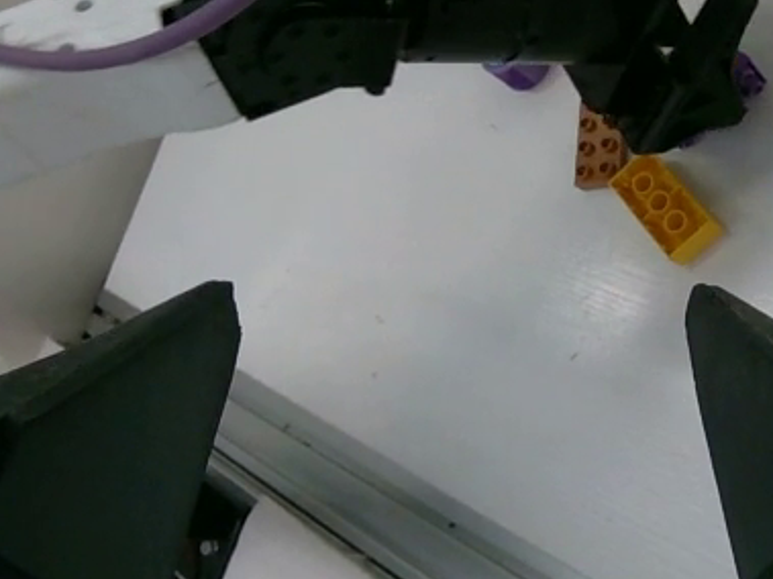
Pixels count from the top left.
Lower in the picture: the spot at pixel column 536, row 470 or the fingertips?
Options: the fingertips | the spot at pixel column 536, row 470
the spot at pixel column 536, row 470

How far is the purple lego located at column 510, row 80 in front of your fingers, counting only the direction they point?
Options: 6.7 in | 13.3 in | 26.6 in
13.3 in

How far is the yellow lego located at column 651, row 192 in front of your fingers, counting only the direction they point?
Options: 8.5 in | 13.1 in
8.5 in

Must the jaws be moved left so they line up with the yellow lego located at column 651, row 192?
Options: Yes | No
No

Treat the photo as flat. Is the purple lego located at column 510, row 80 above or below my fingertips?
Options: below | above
above

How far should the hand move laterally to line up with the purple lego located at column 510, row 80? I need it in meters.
Right by 0.017 m

